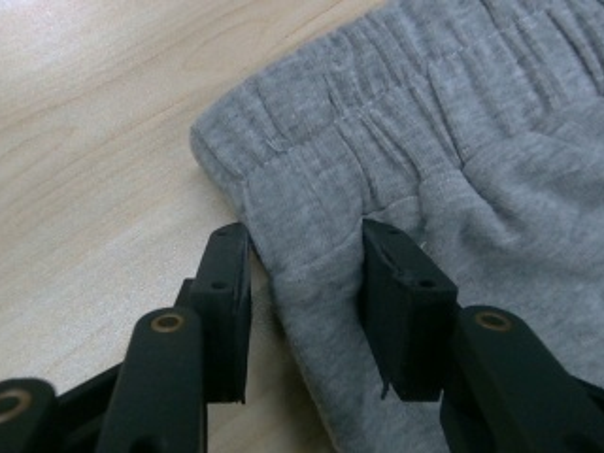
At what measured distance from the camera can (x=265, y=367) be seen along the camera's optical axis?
0.11m

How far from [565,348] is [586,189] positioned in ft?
0.12

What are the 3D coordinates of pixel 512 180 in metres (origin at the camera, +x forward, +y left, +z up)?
(0.103, -0.051, 0.011)

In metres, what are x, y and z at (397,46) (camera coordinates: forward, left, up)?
(0.111, -0.025, 0.048)

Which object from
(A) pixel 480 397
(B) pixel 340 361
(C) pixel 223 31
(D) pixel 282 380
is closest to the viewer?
(A) pixel 480 397

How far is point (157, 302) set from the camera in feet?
0.37

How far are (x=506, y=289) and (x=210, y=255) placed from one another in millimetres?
69

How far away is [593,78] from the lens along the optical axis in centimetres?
10.6

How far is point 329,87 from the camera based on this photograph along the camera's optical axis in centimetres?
10.7

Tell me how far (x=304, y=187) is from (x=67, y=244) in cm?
7.2

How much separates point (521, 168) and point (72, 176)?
124 millimetres

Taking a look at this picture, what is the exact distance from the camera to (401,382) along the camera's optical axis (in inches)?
2.91

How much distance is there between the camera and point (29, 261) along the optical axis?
11.1 cm

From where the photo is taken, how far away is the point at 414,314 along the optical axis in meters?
0.07

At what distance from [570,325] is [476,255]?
0.03 metres

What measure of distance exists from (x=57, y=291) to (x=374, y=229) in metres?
0.09

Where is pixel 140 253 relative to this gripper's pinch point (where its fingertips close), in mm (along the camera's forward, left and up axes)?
(1, 48, 0)

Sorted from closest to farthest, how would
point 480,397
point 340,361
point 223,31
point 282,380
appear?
point 480,397
point 340,361
point 282,380
point 223,31

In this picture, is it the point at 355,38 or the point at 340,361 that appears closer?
the point at 340,361

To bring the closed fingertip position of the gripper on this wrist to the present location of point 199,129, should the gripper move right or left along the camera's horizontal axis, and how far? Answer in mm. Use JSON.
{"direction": "left", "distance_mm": 27}

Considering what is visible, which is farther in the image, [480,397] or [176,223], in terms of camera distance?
[176,223]

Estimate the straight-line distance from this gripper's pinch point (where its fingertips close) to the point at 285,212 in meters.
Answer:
0.02

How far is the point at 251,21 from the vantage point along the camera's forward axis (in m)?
0.14

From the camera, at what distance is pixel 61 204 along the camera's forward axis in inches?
4.58

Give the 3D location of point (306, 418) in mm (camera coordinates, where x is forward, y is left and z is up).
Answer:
(109, -1, -51)

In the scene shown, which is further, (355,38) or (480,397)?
(355,38)

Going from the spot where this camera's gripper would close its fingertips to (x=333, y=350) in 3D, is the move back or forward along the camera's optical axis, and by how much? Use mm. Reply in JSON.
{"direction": "back", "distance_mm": 25}
